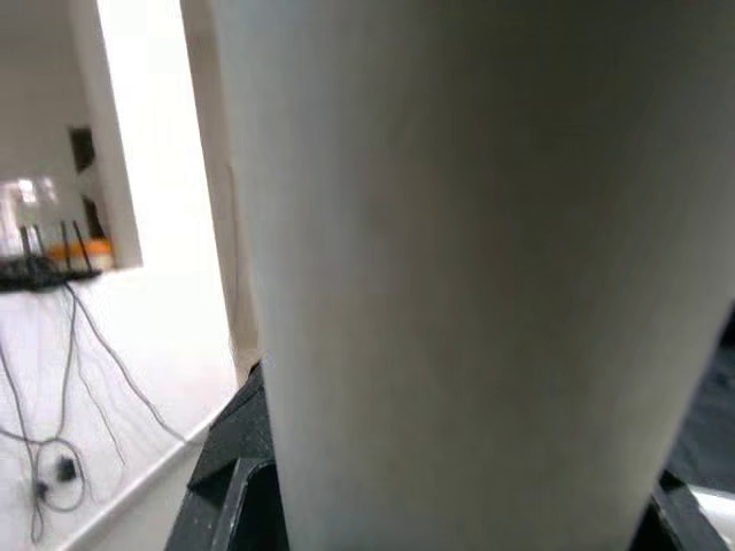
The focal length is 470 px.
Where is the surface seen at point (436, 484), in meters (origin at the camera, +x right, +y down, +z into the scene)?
(0.008, 0.025, 0.053)

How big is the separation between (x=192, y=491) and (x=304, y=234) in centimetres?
4.1

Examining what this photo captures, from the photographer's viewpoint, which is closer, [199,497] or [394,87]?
[394,87]

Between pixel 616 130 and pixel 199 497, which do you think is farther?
pixel 199 497

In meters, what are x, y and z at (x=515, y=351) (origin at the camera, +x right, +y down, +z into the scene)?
(0.015, 0.008, 0.046)

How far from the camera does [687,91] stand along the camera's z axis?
0.127 ft

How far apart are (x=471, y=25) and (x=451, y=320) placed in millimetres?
26

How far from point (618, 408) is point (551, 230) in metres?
0.023

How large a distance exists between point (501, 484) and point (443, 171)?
3.6cm

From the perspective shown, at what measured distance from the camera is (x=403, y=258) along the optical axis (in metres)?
0.044

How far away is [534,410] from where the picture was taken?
4.8 cm

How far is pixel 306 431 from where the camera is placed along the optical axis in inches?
2.23

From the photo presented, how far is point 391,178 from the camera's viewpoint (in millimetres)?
42

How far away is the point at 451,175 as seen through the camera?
41 mm

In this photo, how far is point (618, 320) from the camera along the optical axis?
45 mm

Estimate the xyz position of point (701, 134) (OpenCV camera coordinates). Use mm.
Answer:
(29, -12, 40)

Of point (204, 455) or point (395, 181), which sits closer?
point (395, 181)

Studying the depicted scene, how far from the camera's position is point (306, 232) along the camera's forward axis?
0.155ft

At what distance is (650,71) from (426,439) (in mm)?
41

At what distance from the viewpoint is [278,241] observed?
5.0cm
